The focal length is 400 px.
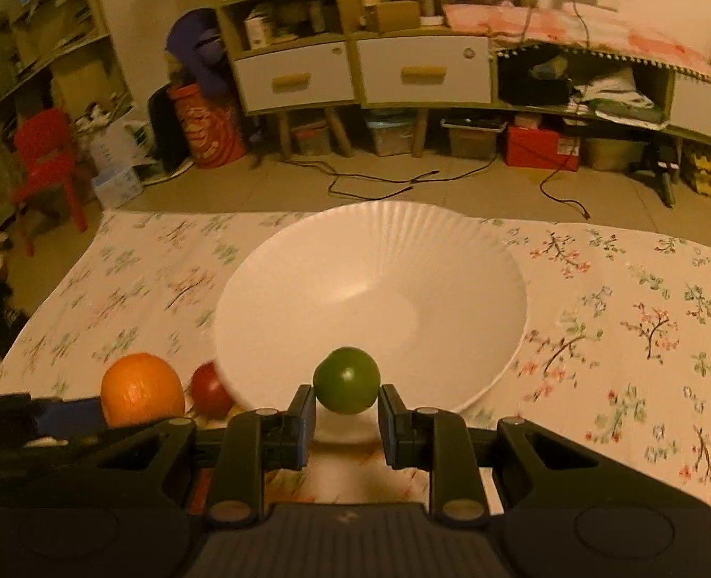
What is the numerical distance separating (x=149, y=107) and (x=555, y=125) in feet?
4.367

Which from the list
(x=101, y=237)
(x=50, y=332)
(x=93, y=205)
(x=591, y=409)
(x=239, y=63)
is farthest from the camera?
(x=93, y=205)

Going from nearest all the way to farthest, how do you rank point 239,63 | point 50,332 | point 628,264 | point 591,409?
point 591,409 → point 628,264 → point 50,332 → point 239,63

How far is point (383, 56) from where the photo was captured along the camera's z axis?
3.101ft

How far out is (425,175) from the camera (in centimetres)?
109.3

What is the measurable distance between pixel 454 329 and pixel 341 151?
112.5 cm

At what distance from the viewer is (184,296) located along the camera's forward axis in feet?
1.125

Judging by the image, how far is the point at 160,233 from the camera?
430 millimetres

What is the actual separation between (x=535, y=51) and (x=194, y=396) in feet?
3.488

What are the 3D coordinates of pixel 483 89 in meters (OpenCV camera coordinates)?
(0.350, -0.545, 0.938)

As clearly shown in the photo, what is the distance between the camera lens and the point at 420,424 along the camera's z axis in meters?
0.102

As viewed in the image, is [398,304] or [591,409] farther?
[398,304]

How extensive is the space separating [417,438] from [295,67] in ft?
3.840

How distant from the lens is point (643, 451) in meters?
0.174

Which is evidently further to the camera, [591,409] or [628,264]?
[628,264]

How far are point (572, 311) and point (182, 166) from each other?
1.508m

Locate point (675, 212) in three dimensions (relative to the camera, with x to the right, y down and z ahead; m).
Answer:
(0.907, -0.226, 0.833)

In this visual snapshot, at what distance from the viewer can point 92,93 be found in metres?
1.351

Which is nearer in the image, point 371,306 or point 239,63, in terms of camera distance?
point 371,306

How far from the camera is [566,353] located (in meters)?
0.238

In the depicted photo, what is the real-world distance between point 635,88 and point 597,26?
8.25 inches

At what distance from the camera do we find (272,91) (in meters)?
1.094

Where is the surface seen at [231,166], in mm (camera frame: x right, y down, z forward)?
(-451, -450, 1350)
